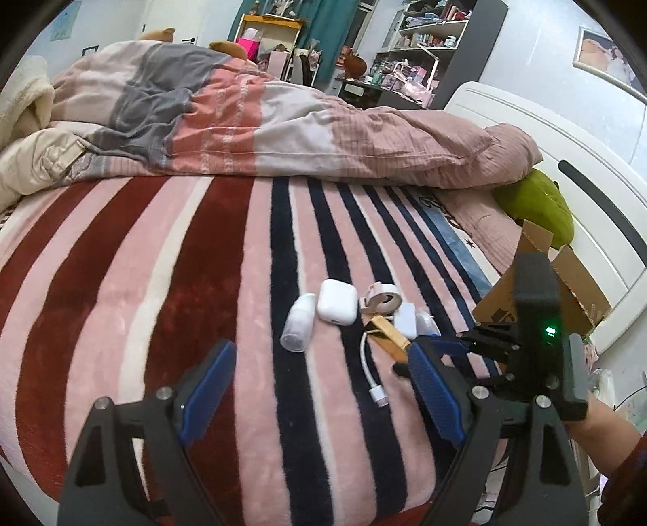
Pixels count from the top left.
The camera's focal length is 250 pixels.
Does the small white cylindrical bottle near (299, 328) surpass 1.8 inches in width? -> No
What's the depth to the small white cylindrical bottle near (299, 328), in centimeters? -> Roughly 21.6 centimeters
